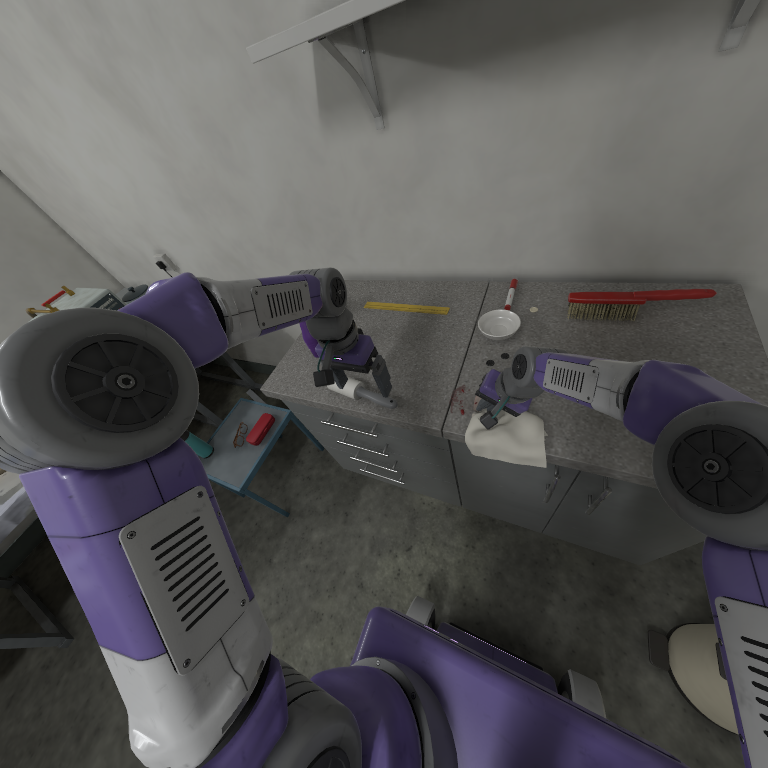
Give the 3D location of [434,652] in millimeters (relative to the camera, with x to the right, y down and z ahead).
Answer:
(64, 341, 382)

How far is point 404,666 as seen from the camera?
374 millimetres

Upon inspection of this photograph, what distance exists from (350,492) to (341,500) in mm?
60

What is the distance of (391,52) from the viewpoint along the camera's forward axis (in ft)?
2.190

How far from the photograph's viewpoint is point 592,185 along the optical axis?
0.718 m

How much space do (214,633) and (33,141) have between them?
218.0 cm

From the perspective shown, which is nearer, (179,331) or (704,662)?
(179,331)

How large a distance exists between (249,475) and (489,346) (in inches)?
44.27

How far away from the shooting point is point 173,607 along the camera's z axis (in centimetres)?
18.1

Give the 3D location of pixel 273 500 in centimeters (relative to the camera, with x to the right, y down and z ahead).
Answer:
(-61.8, 65.2, 168.3)

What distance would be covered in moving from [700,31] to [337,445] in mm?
1334

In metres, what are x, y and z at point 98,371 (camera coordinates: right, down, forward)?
(-0.157, -0.007, 0.165)

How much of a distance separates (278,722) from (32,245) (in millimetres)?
2649

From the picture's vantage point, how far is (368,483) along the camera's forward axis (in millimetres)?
1602

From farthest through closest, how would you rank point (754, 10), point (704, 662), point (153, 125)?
point (153, 125) → point (704, 662) → point (754, 10)

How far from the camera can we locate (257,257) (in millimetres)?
1361

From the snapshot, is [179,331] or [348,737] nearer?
[179,331]

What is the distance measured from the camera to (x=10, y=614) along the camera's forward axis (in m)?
1.669

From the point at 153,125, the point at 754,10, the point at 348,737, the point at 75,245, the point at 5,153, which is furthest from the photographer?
the point at 75,245

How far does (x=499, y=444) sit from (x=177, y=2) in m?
1.314

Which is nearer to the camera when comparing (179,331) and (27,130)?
(179,331)

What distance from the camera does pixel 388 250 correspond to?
107.3 cm

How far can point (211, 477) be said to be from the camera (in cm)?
136.1
